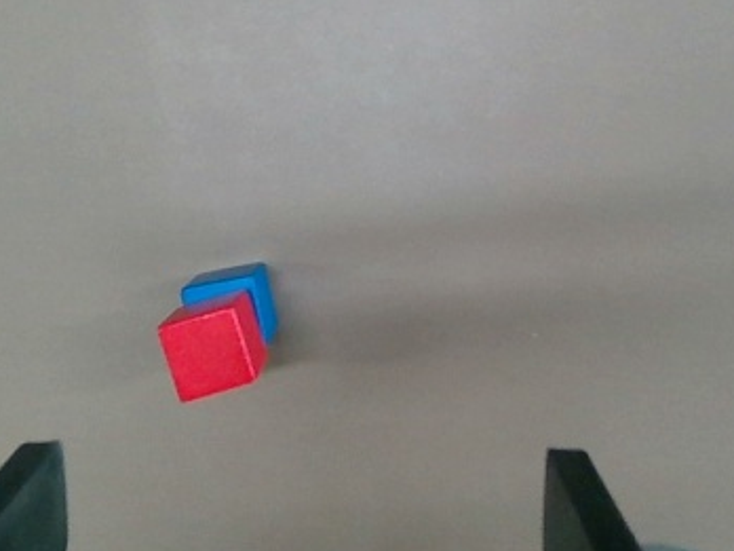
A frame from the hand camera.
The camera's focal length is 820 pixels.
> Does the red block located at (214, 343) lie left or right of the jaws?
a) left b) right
a) left
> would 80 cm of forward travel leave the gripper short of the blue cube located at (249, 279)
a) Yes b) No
b) No
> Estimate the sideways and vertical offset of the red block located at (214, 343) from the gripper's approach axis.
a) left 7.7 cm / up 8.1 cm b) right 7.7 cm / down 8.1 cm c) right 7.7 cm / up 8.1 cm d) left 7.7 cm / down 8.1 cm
d) left 7.7 cm / down 8.1 cm
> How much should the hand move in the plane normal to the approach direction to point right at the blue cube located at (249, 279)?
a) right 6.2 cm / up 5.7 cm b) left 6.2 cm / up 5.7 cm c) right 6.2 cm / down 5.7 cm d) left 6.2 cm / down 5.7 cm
d) left 6.2 cm / down 5.7 cm
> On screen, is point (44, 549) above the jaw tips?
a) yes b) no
b) no
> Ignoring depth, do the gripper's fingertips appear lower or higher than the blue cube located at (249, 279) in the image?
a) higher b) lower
b) lower
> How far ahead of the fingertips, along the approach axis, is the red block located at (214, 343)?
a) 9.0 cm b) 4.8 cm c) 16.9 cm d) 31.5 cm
d) 31.5 cm
